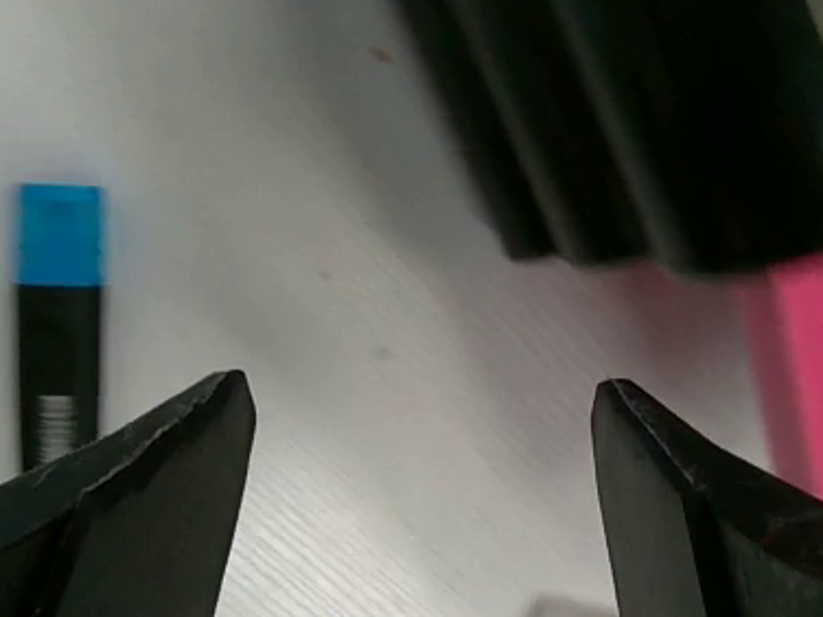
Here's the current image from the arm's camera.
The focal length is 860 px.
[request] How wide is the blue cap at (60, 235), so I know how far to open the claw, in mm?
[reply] 25
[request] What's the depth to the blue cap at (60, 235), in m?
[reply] 0.278
